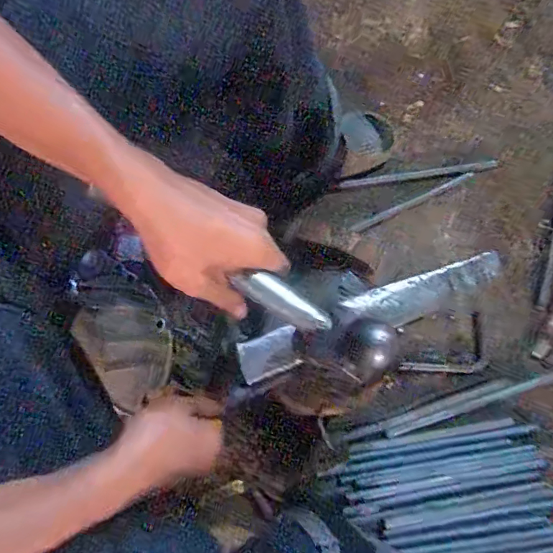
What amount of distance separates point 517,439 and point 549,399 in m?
0.095

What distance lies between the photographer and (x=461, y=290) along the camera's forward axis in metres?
0.507

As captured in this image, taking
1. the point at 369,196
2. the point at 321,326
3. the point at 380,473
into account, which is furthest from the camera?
the point at 369,196

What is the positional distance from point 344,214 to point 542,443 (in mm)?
528

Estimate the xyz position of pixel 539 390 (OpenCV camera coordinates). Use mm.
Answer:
(470, 205, 844)

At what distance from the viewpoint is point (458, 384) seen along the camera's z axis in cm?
83.1

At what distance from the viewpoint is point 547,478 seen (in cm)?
80.1

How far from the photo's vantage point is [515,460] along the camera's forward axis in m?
0.808

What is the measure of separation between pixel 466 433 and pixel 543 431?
13.9 centimetres

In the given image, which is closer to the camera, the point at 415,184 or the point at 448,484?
the point at 448,484

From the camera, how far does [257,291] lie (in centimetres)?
35.8

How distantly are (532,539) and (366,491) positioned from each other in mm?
282

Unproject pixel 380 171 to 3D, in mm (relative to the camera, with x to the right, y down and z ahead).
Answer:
(195, -197, 877)

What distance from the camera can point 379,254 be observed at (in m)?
0.853

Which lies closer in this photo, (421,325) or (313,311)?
(313,311)

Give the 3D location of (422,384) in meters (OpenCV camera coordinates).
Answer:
(0.256, 0.189, 0.820)

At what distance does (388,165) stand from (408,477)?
55.4cm

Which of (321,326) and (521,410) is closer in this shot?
(321,326)

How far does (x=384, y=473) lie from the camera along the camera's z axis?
0.767 meters

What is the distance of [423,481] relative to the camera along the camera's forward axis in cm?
77.5

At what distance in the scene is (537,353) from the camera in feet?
2.807

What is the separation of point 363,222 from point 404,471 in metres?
0.435

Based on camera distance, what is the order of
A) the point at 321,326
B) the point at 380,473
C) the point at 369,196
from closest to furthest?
the point at 321,326 < the point at 380,473 < the point at 369,196
